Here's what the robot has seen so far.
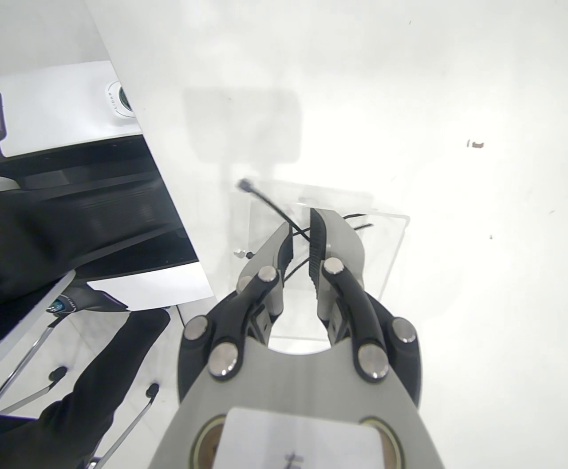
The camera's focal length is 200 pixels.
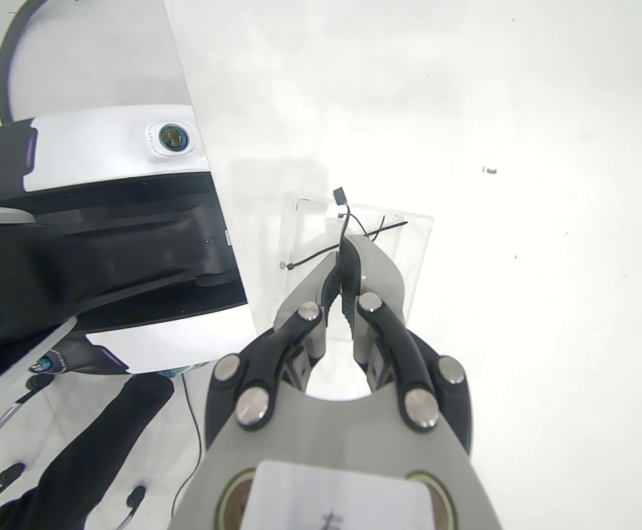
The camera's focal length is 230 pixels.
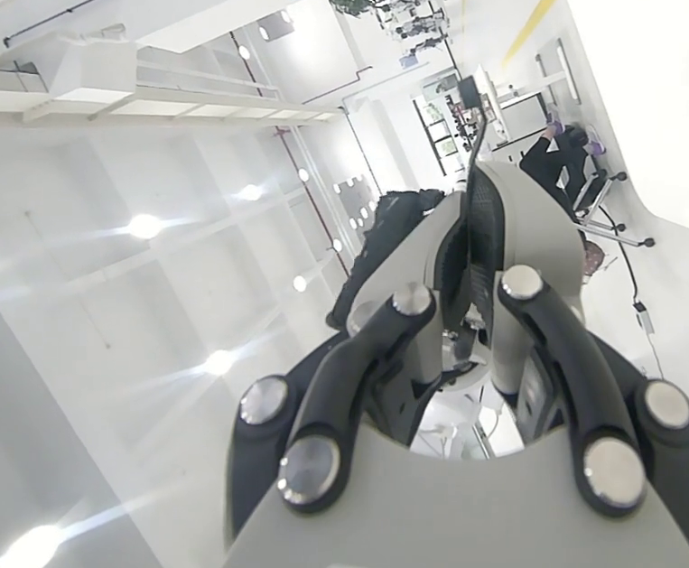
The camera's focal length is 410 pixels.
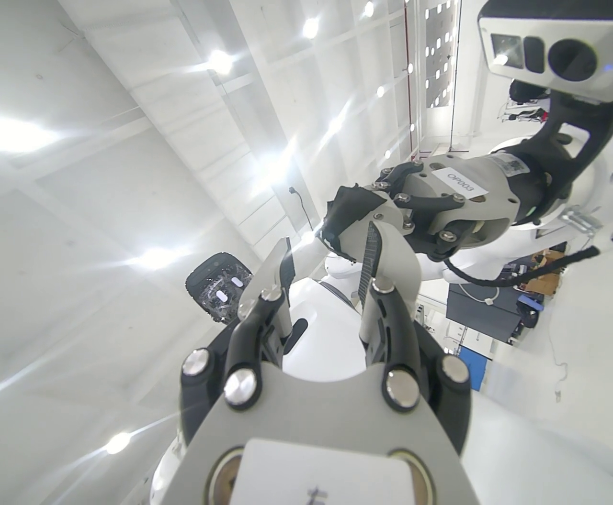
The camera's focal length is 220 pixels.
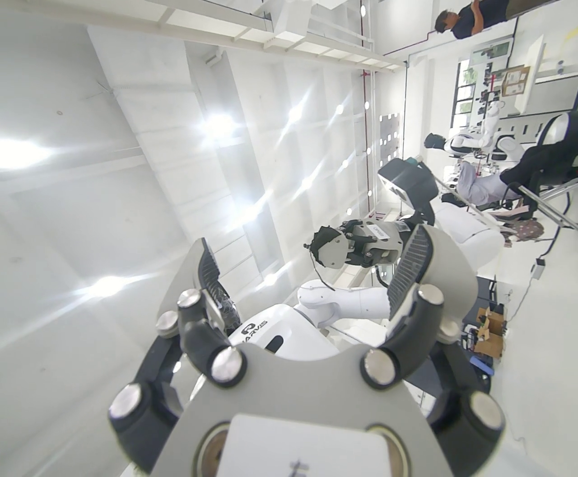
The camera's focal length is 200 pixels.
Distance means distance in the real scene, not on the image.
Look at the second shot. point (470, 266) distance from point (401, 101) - 14.4cm.
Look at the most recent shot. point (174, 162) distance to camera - 335.0cm.
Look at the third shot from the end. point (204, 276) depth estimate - 601.9cm.
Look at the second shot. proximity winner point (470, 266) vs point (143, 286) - Point (470, 266).
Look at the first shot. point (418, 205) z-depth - 14.8cm.
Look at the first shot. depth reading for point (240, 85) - 11.6cm.
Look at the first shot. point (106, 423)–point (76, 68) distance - 88.2cm.
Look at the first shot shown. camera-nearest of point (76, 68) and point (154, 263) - Point (76, 68).
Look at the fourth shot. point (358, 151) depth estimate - 527.9cm.
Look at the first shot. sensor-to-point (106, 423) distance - 54.7cm.
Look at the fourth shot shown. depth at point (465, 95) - 535.5cm.
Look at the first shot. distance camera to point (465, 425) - 25.5cm.
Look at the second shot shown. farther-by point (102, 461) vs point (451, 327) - 32.7cm.
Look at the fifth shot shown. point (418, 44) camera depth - 544.4cm.
